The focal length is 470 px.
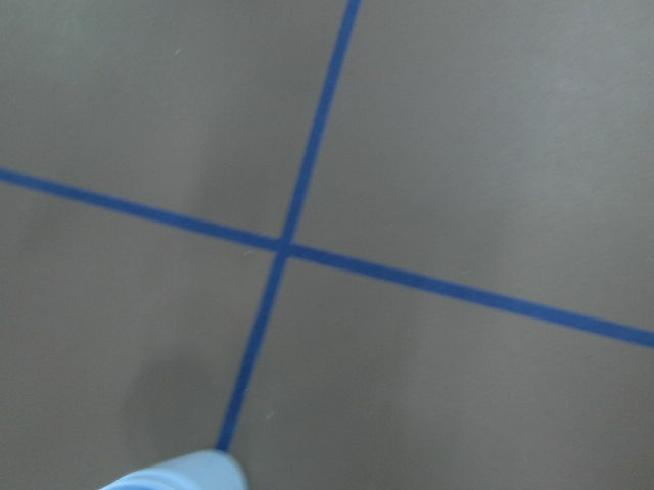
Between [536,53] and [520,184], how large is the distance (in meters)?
0.10

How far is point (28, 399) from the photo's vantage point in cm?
35.1

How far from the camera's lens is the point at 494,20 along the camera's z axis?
352mm

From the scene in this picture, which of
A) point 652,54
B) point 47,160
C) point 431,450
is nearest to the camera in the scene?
point 431,450

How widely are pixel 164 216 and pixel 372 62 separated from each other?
198mm

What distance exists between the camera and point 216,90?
37.3 cm

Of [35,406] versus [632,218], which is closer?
[632,218]

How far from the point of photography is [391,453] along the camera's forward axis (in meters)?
0.31

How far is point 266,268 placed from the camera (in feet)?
1.13

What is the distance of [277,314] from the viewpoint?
338mm

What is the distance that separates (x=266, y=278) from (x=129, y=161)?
14.7 centimetres

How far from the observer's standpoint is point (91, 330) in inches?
13.91

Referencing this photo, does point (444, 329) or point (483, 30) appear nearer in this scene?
point (444, 329)

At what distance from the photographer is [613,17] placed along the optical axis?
1.118ft

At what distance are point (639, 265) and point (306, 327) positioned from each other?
0.748 feet

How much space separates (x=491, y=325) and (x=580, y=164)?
0.13 metres

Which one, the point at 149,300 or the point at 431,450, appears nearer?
the point at 431,450

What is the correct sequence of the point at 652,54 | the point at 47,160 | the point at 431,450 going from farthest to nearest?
the point at 47,160 > the point at 652,54 > the point at 431,450

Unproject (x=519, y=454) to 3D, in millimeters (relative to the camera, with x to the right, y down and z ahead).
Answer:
(124, 137, 303)

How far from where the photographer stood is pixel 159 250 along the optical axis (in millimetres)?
357

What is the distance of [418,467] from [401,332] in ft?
0.29

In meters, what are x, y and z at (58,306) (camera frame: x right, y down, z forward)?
(-0.205, 0.049, 0.360)

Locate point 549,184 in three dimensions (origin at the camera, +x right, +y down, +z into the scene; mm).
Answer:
(155, -41, 329)
